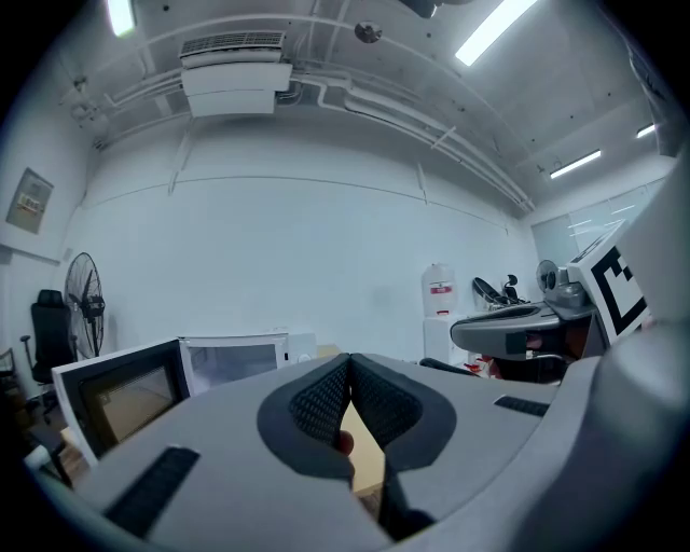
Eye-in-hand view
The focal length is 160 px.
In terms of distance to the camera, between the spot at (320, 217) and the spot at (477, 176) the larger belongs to the spot at (477, 176).
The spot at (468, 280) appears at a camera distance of one hundred seventy-seven centimetres.
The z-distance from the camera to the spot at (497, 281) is two hundred six centimetres.
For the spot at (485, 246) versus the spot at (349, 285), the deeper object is the spot at (485, 246).
